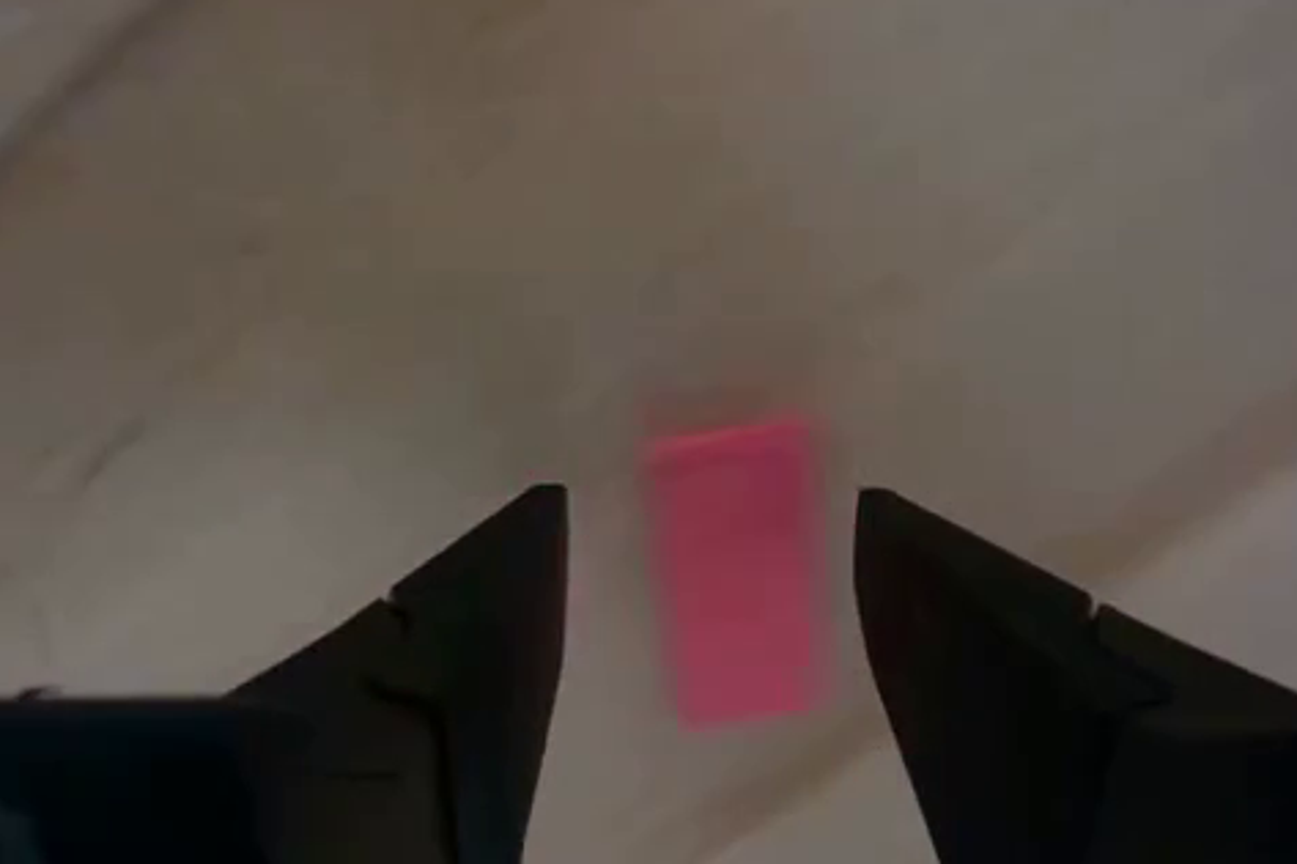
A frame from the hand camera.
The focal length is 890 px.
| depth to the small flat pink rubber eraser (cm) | 13 |
